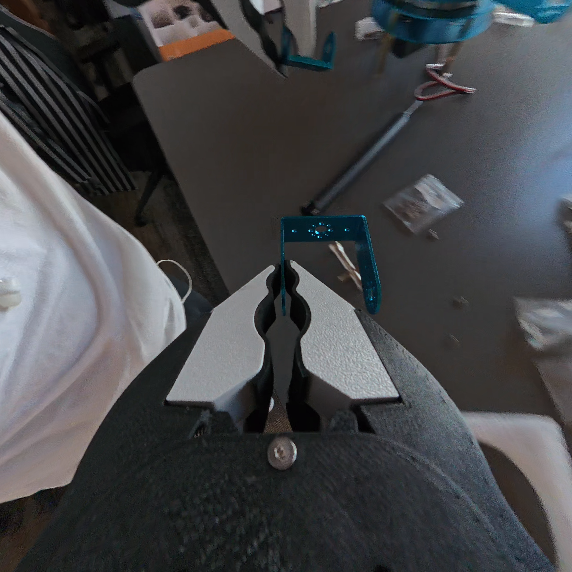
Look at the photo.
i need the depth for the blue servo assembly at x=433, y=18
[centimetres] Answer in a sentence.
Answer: I'd estimate 21.8 centimetres.
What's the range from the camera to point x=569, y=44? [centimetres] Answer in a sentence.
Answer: The camera is 29.5 centimetres from point x=569, y=44.
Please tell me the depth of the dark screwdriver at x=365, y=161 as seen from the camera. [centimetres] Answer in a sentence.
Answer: It's roughly 23.3 centimetres from the lens.
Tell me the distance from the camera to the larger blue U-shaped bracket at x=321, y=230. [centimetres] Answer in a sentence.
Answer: The depth is 16.9 centimetres.
